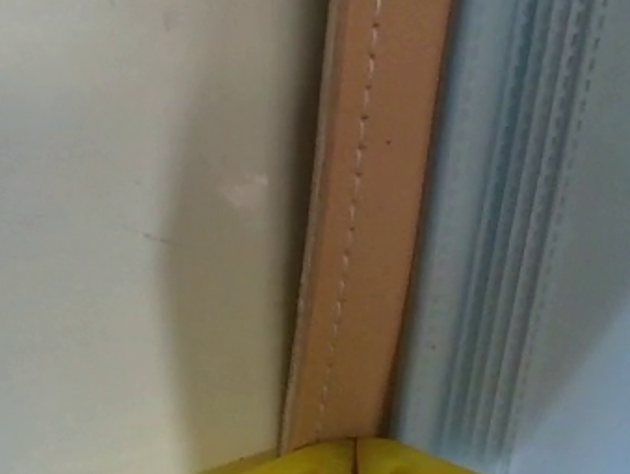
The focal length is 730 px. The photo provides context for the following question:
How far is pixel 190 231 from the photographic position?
7.1 cm

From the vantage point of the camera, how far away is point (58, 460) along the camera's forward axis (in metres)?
0.07

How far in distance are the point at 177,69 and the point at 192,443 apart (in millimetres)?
41

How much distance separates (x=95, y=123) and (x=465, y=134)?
35 mm

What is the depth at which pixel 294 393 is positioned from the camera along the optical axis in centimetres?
8.3

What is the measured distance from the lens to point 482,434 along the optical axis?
0.299 ft

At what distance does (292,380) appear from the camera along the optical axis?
0.08m

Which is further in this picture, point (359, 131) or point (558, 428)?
point (558, 428)

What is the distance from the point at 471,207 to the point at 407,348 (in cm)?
1.8

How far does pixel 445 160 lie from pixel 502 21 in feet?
0.05

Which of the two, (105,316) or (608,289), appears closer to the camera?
(105,316)

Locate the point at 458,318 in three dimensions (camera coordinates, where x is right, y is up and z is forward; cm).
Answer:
(1.6, -0.9, 8.3)

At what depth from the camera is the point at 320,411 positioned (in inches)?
3.32

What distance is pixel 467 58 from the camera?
6.9cm

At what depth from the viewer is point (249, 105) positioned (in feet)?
0.23

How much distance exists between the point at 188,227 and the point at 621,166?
0.05 meters

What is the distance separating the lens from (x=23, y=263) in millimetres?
64

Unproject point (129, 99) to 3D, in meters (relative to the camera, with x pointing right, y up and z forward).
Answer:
(-0.016, 0.012, 0.063)

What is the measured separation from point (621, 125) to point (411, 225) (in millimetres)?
27

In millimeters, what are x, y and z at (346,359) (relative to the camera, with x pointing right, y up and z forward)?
(4, -14, 82)
